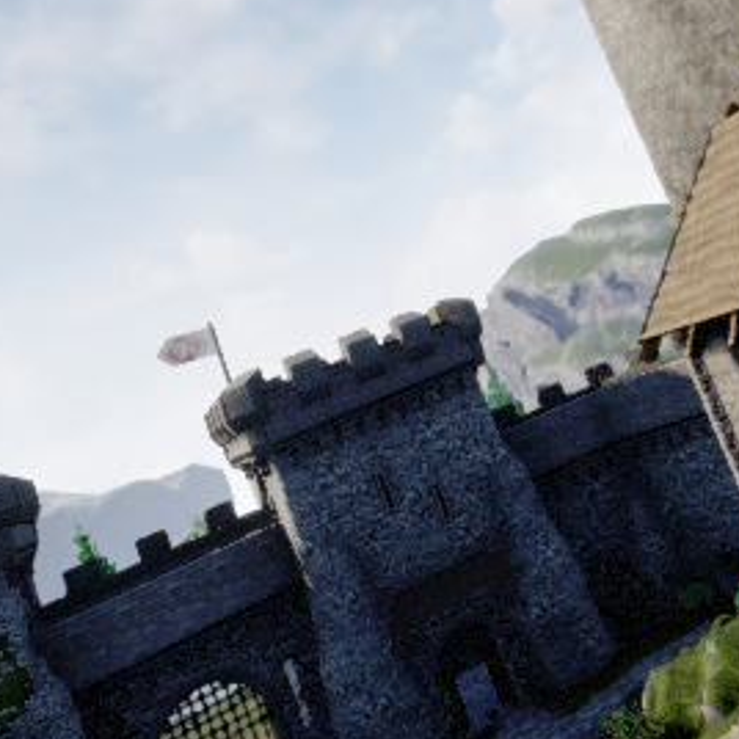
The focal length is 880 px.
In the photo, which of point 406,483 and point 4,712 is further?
point 406,483

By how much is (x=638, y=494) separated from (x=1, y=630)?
88.6ft

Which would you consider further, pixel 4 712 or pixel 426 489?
pixel 426 489

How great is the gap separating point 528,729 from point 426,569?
7.40 metres

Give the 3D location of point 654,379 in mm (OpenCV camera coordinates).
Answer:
(13967, 457, 42168)

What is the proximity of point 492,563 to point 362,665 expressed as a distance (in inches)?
260

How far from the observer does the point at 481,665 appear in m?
48.9

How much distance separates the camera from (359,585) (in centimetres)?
4022

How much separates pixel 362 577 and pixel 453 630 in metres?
5.19

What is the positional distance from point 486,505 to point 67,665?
17.4m

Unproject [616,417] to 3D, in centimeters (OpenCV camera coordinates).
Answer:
(1251, 231, 4418)

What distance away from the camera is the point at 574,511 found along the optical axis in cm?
4508

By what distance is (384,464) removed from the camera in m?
41.4

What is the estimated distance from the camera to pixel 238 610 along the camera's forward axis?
42.2 m

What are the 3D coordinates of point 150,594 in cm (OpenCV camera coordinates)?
(-828, 851, 4163)

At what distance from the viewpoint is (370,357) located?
40.8 metres

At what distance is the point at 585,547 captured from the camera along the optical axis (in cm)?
4506

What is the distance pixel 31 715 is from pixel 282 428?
1252 centimetres

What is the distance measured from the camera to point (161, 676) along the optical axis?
137 ft

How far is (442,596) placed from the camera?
40.6m
